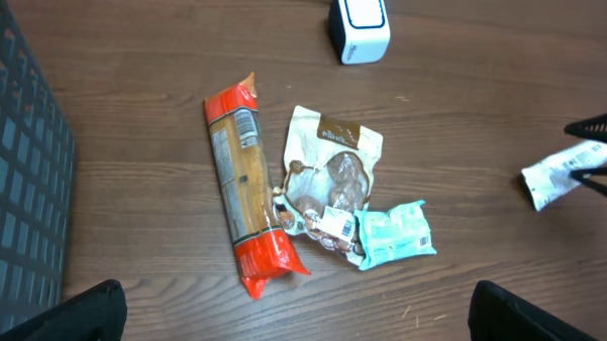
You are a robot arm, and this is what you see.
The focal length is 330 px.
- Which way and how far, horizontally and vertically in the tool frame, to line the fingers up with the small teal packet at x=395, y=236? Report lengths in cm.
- 14 cm right, then 20 cm down.
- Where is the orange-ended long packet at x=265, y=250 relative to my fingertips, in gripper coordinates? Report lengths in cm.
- 3 cm left, then 17 cm down, then 24 cm forward.
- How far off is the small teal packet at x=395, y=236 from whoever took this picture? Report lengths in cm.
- 46 cm.
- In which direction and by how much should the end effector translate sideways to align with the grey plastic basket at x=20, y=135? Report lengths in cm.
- 22 cm left.
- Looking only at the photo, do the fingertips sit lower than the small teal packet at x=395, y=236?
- Yes.
